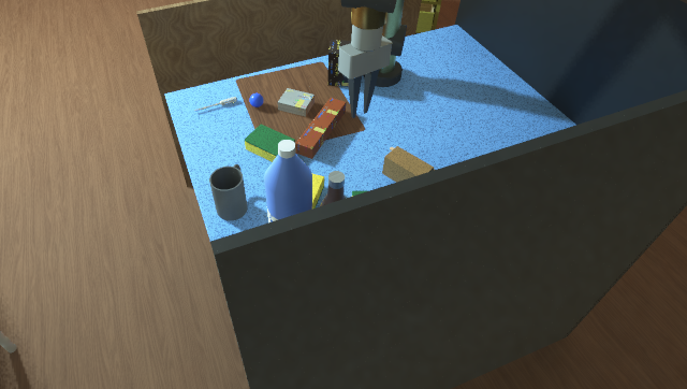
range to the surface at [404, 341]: 1.05 meters
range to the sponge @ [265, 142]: 1.20 meters
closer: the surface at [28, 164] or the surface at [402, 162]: the surface at [402, 162]
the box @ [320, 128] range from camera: 1.24 meters
